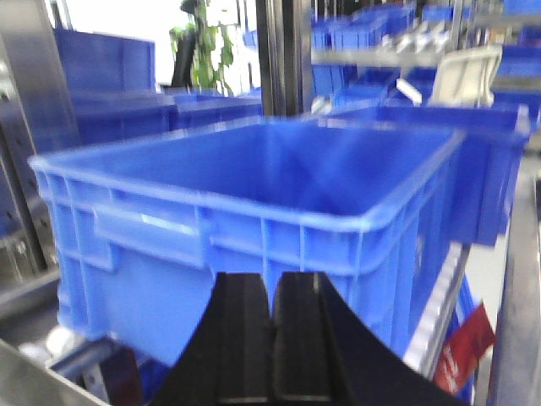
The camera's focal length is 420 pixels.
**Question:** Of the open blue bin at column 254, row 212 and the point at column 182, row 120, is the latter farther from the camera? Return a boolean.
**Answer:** true

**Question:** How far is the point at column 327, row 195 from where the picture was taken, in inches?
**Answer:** 27.4 in

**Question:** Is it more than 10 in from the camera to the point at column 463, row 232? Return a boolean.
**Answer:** true

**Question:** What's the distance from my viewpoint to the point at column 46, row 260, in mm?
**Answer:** 571 mm

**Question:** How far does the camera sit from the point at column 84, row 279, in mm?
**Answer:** 394 mm

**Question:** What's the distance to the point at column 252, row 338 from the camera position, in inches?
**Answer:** 3.5 in

